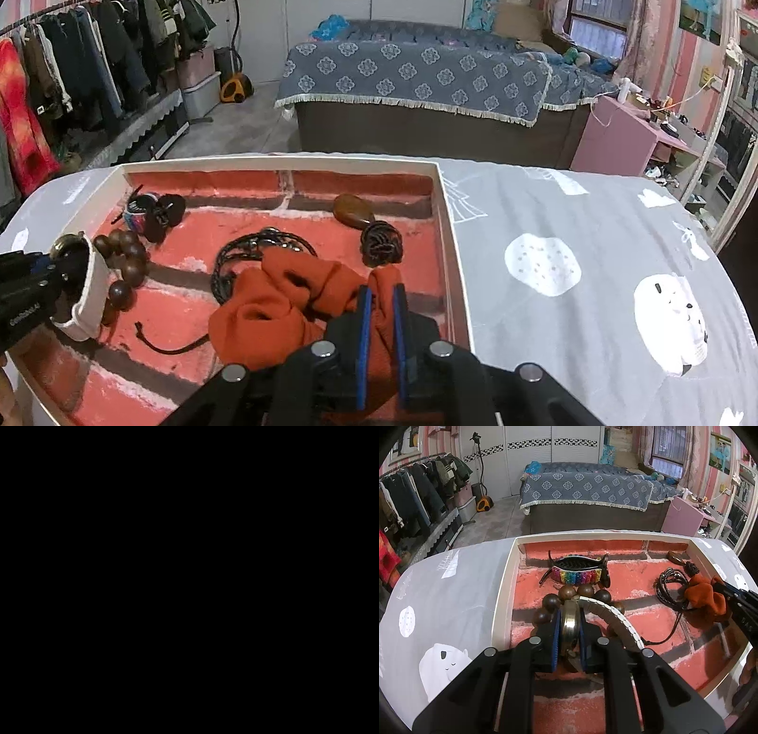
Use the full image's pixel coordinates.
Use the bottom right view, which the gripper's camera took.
### Please identify which of the wristwatch @ <569, 625> and the white-rimmed tray @ <507, 592> is nearest the camera.
wristwatch

### What's the camera depth reading for the point at <486, 513>, in inches?
85.5

### Please report the distance between the lens and the point at <675, 611>. (in inches)
5.9

